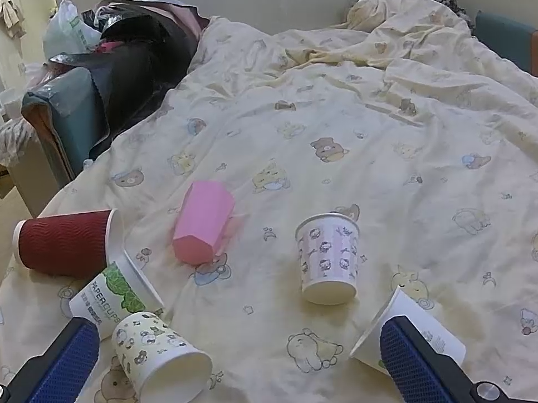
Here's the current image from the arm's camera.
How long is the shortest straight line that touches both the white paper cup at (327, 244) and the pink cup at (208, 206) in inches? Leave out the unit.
4
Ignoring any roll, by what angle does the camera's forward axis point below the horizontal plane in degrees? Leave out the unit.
37
